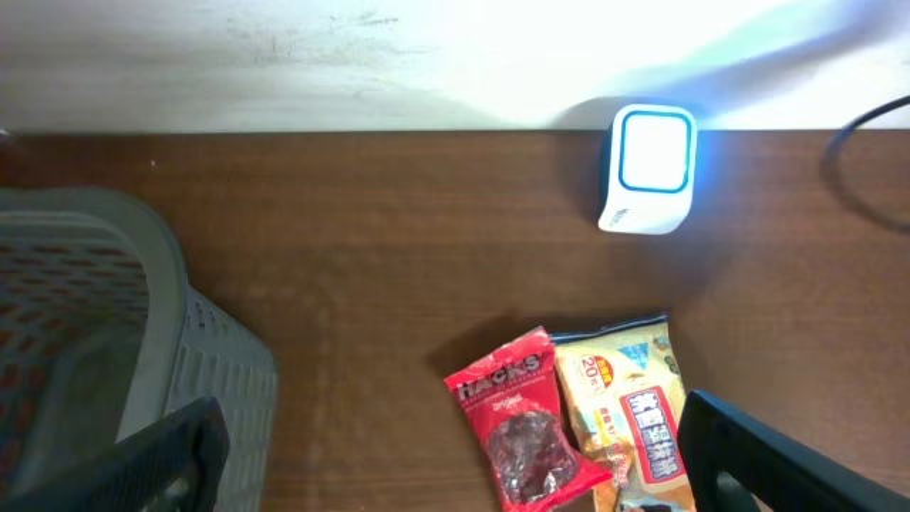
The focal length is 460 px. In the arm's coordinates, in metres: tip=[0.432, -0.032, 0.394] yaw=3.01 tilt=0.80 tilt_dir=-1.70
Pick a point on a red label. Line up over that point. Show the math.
Red label: at (646, 406)
Spot straight below the gripper: (455, 423)
Error right in the picture: about 0.186 m
Error up in the picture: about 0.017 m
Picture right, in the arm's axes = (cos(yaw), sin(yaw)) = (cos(3.01), sin(3.01)) = (-0.991, 0.131)
Picture up, in the arm's axes = (-sin(yaw), cos(yaw)) = (-0.131, -0.991)
Move = error right * picture right + error up * picture up = 0.186 * (-0.991, 0.131) + 0.017 * (-0.131, -0.991) = (-0.187, 0.008) m
Target = tip + move = (0.432, -0.032) + (-0.187, 0.008) = (0.245, -0.024) m
Length of the move = sqrt((-0.187)^2 + 0.008^2) = 0.187 m
Lined up before moving (within 0.02 m)? 0.187 >= 0.02, so no
